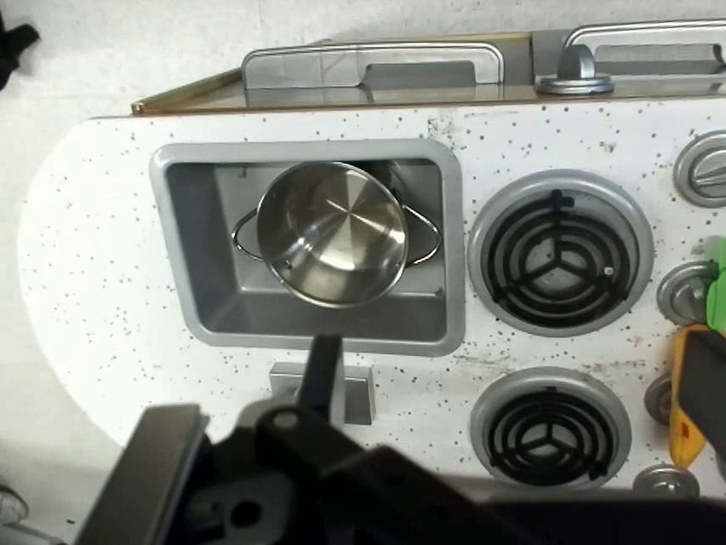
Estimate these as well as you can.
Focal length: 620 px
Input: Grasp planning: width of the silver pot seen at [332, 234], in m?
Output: 0.130 meters.
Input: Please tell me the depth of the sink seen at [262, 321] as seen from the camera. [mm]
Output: 570 millimeters.
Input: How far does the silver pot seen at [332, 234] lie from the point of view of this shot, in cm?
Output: 52.2 centimeters.
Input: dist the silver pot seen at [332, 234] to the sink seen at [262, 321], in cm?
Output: 11.3 centimeters.
